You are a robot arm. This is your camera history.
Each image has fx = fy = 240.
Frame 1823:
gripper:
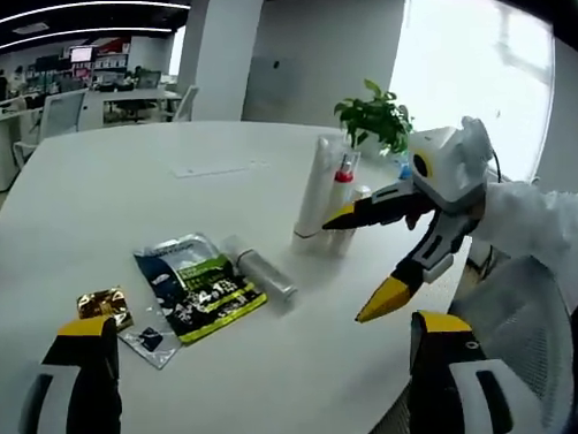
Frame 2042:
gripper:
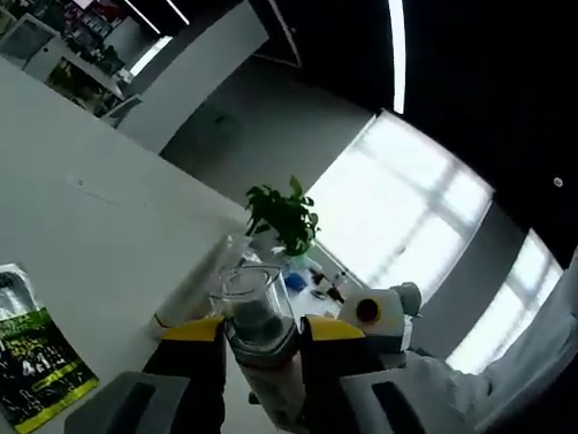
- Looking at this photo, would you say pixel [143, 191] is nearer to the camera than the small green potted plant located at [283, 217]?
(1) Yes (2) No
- 1
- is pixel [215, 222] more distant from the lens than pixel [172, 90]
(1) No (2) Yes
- 1
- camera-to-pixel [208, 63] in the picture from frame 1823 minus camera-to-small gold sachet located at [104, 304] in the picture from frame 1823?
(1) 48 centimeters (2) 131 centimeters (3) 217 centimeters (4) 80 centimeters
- 3
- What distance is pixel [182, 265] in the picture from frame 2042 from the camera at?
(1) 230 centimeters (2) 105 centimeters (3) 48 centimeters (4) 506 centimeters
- 3
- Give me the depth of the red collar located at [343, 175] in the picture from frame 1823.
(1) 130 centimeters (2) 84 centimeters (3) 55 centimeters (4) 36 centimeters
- 4
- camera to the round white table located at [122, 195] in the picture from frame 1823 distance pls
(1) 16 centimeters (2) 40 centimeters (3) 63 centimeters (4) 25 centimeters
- 2
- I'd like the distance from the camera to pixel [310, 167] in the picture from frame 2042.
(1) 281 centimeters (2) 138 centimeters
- 1
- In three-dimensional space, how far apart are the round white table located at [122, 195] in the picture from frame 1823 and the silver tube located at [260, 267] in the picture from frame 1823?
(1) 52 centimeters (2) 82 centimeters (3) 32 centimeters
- 3
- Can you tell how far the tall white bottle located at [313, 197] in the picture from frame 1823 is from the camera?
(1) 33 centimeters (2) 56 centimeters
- 1
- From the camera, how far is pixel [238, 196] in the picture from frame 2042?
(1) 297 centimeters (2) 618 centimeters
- 1
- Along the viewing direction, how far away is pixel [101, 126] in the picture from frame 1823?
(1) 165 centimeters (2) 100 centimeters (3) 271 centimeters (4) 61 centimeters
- 1
